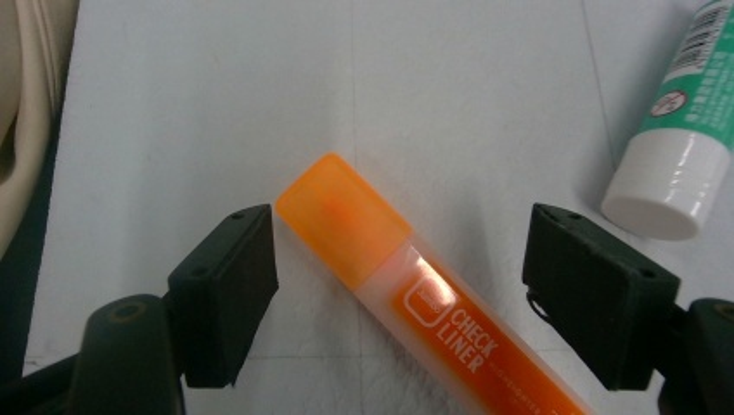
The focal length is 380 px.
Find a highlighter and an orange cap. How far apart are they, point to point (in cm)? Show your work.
Highlighter: pixel (357, 234), depth ≈ 11.0 cm
Orange cap: pixel (333, 208), depth ≈ 11.1 cm
Gap in the image plane ≈ 1.0 cm
Depth gap = 11.1 - 11.0 = 0.1 cm
Total distance = √(gap in the image plane² + depth gap²) = √(1.0² + 0.1²) = 1.0 cm
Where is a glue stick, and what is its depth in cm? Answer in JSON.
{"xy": [669, 177], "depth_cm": 10.8}
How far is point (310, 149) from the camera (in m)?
0.135
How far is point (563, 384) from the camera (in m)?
0.106
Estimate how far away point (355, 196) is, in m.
0.112
